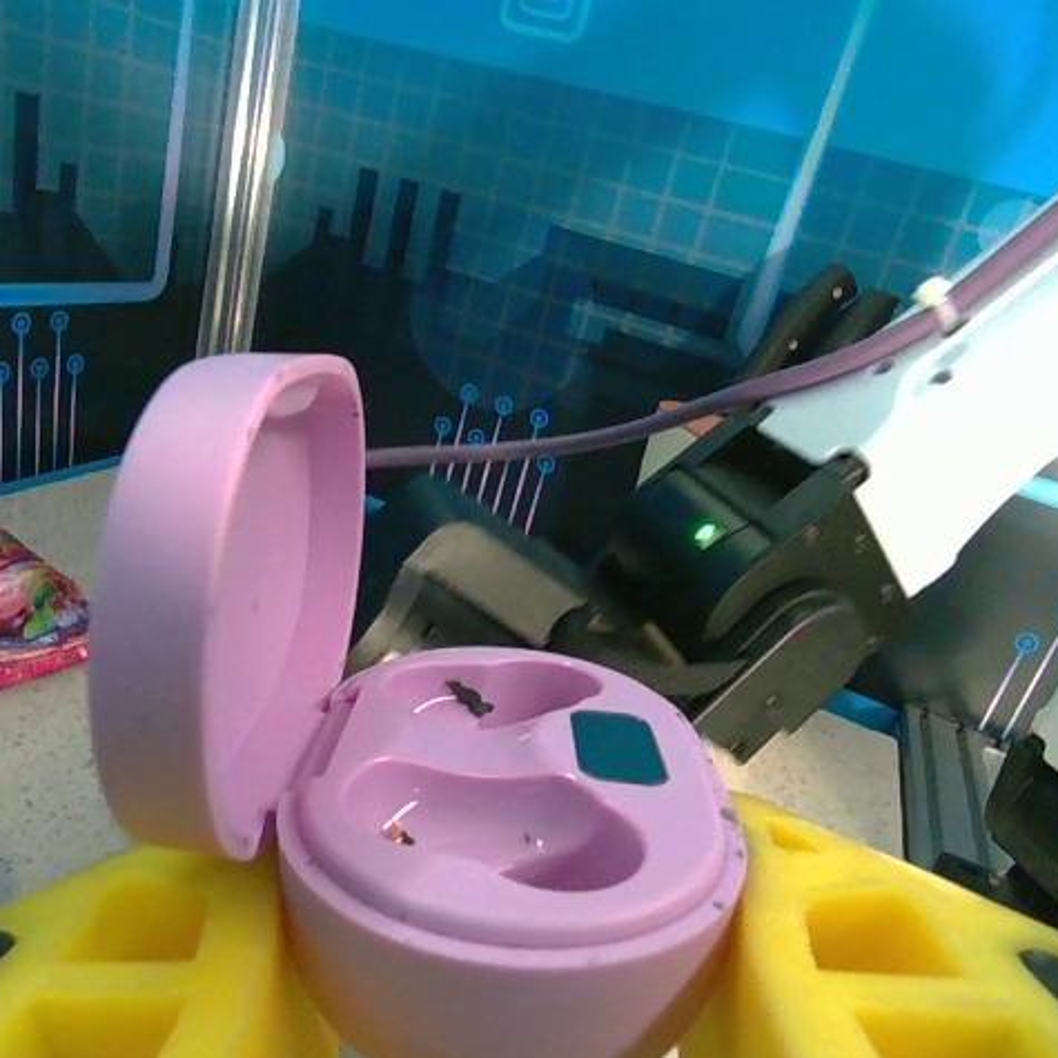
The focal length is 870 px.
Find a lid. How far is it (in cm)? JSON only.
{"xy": [268, 517], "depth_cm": 8.0}
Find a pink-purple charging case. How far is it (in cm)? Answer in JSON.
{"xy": [535, 918], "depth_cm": 5.7}
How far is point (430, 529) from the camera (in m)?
0.219
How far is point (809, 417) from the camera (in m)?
0.261
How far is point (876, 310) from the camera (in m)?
0.587
